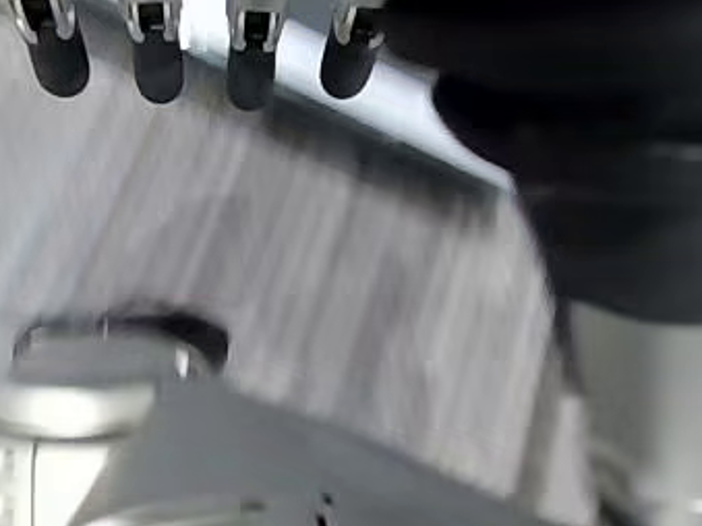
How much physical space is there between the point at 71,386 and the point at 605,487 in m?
0.189

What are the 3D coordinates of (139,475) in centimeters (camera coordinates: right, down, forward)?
(-5.1, 5.1, 15.3)

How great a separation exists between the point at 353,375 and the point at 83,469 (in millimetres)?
448

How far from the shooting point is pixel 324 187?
0.690 metres

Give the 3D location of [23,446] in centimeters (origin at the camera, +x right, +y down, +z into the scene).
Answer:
(-12.1, 6.8, 22.8)

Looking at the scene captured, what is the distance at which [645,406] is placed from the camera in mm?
99

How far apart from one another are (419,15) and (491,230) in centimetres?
70.5

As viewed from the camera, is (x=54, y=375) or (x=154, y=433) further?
(x=54, y=375)

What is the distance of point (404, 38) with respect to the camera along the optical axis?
6.5cm

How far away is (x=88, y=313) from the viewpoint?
580 mm

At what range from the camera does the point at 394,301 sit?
27.28 inches

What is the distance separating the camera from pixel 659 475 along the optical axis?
11.1 cm

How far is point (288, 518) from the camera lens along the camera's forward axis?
0.135m

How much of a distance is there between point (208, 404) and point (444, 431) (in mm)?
522

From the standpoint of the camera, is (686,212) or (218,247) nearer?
(686,212)

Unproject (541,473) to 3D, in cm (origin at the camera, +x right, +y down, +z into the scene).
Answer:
(19.1, 21.4, 71.1)

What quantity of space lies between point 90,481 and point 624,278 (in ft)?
0.690

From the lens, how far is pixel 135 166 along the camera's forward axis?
0.622 meters

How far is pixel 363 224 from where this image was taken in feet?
2.286

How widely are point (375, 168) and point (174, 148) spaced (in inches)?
8.70

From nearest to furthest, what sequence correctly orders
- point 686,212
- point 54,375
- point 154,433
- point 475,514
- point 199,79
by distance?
point 686,212 < point 475,514 < point 154,433 < point 54,375 < point 199,79

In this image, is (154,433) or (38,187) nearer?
(154,433)

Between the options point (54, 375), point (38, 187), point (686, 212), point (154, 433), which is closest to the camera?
point (686, 212)
